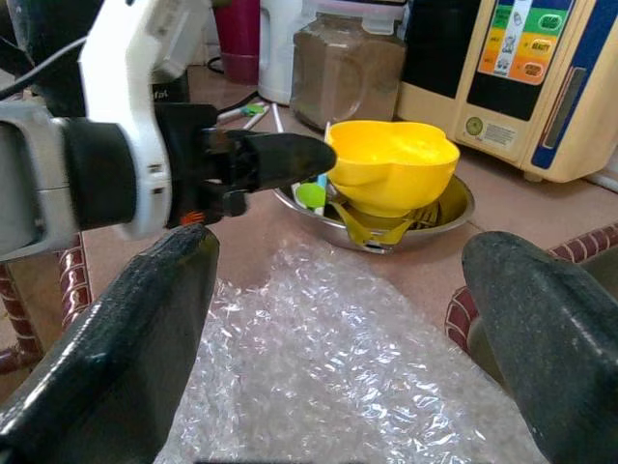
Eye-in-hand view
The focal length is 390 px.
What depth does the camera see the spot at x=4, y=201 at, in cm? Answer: Around 12.8 cm.
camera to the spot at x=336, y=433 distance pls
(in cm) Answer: It's 12.8 cm away.
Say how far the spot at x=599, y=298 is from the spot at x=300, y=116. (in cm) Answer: Just about 46.7 cm.
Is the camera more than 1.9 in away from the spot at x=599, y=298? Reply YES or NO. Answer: YES
